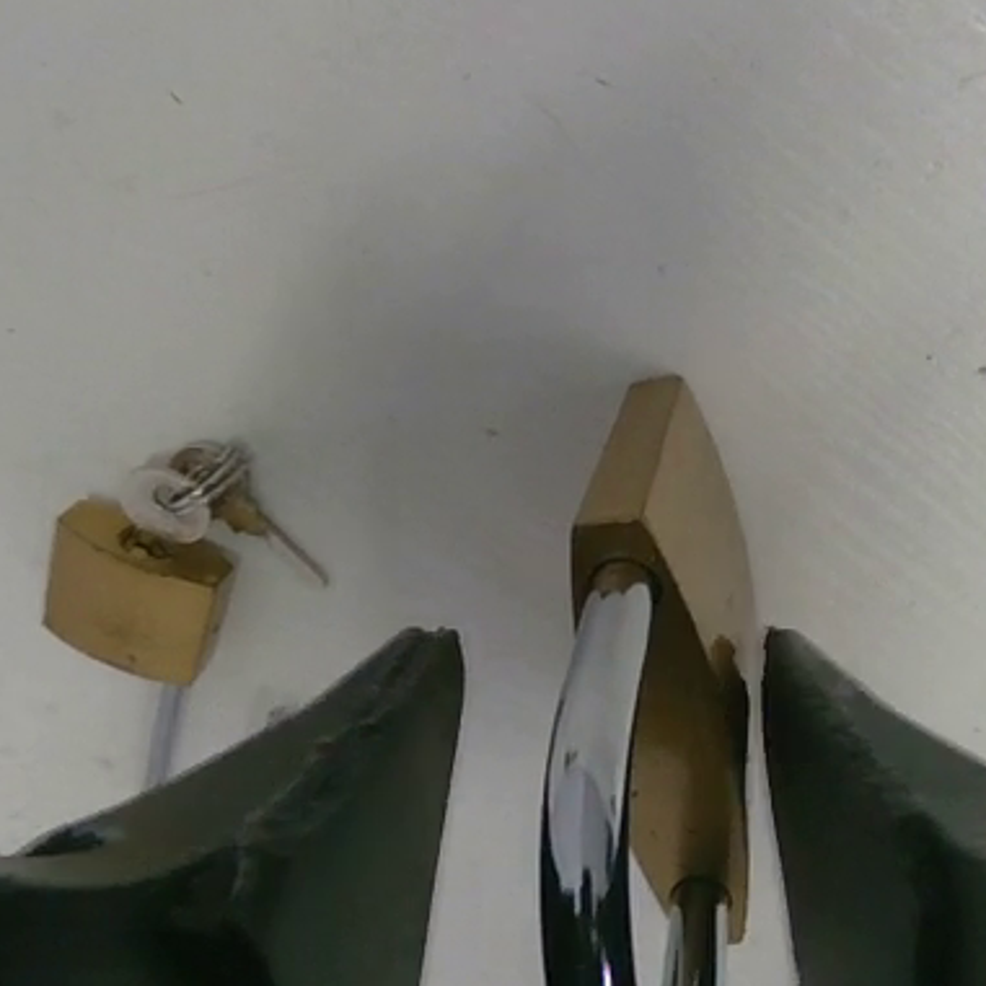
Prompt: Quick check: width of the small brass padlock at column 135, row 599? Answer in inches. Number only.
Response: 1.2

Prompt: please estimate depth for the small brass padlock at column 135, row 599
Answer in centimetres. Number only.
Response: 17.5

